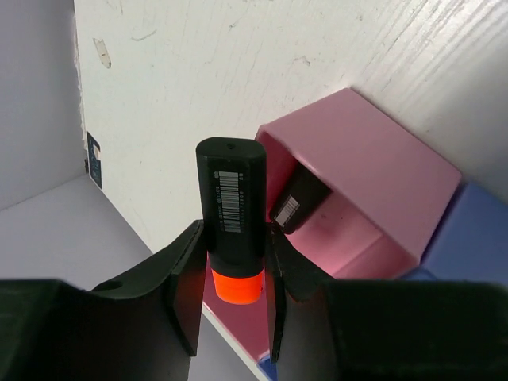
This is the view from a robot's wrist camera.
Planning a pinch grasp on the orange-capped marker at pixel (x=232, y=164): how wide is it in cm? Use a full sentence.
The real width of the orange-capped marker at pixel (x=232, y=164) is roughly 2.5 cm.
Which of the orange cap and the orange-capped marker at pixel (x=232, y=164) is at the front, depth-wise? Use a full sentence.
Comparing how far the orange cap and the orange-capped marker at pixel (x=232, y=164) are from the camera, the nearer is the orange-capped marker.
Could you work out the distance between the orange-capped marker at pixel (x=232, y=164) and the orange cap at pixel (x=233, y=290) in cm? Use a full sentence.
The vector from the orange-capped marker at pixel (x=232, y=164) to the orange cap at pixel (x=233, y=290) has a length of 7.1 cm.
